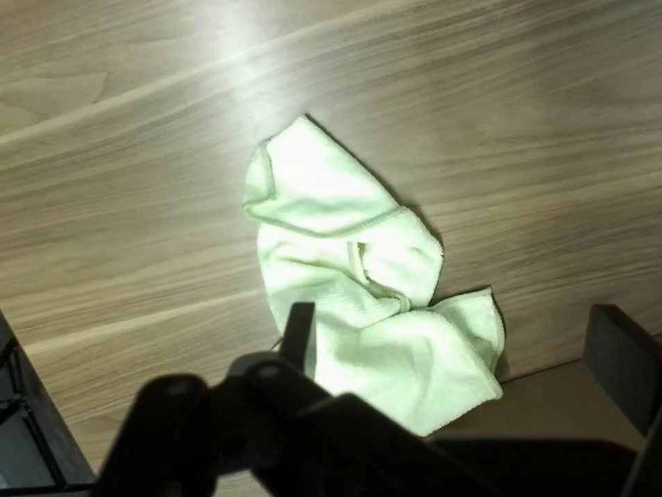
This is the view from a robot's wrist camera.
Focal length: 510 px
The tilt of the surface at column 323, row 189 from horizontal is 17°.
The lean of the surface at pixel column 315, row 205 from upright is 48°.
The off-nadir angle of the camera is 21°.
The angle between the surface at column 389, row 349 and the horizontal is 66°.
